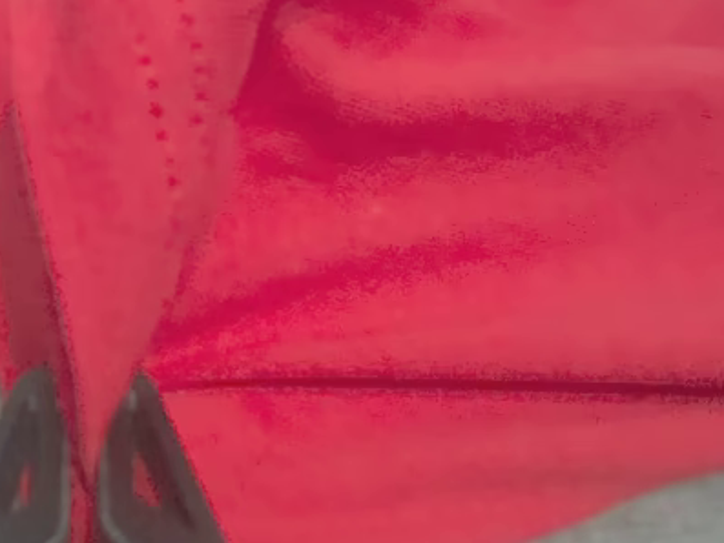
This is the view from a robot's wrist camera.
How far into the scene is the spot at pixel (341, 328), counting from the camera? (in centimetres) Roughly is fine. Answer: 11 cm
Taking the spot at pixel (19, 456) as the closer one, how much farther is the spot at pixel (706, 161)? (in centimetres) Roughly is fine. Answer: 6 cm
dist the spot at pixel (104, 368) to the spot at pixel (502, 350)? (in centimetres) Roughly is fine. Answer: 5 cm
Please compare the spot at pixel (502, 350) and the spot at pixel (113, 339) and say which is nearer to the camera. Answer: the spot at pixel (113, 339)
What's the spatial distance between the spot at pixel (341, 328) and the spot at pixel (706, 161)? (in centimetres) Roughly is fine. Answer: 6 cm
Need depth of the spot at pixel (394, 492) from the camera. (in centimetres) Roughly is fine. Answer: 11 cm
How far does the camera sit from the spot at pixel (104, 368)? (in centimetres) Roughly is fine. Answer: 9 cm
